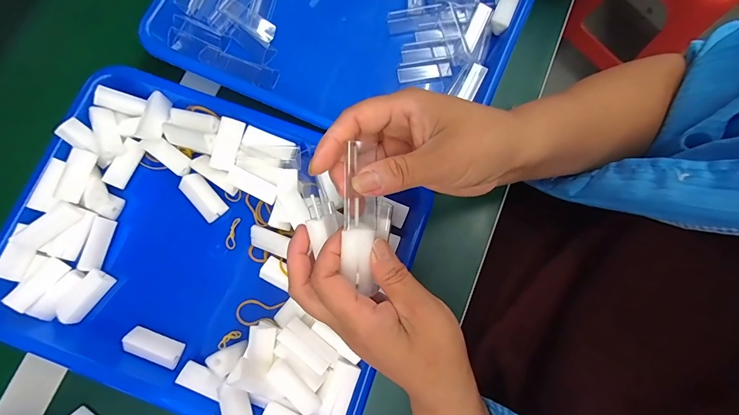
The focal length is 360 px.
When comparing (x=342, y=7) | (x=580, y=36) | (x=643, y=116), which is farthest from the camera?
(x=580, y=36)

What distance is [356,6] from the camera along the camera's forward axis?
0.381 m

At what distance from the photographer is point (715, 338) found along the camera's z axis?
187 millimetres

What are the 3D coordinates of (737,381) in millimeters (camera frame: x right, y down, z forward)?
(177, 84, 173)

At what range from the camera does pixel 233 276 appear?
320 millimetres

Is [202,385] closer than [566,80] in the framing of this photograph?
Yes

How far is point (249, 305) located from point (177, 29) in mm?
277

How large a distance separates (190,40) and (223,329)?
279 mm

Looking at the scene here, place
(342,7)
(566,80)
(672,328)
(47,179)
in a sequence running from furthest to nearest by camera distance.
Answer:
1. (566,80)
2. (342,7)
3. (47,179)
4. (672,328)

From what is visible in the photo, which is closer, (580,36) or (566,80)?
(580,36)

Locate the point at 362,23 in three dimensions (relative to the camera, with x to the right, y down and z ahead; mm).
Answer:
(-7, -196, 382)

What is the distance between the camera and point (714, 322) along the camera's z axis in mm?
190

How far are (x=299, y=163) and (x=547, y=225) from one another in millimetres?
231

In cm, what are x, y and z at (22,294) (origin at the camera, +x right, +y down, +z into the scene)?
(-28.2, 7.0, 29.2)

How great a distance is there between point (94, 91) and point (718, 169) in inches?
18.09

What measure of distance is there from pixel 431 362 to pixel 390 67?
0.294m

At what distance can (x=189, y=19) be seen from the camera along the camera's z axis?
0.358 metres

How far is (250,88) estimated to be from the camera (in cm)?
32.8

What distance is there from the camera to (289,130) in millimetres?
322

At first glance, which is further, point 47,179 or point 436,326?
point 47,179

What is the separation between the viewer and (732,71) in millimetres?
239

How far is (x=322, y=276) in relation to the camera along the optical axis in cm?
21.2

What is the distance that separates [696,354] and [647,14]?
1455mm
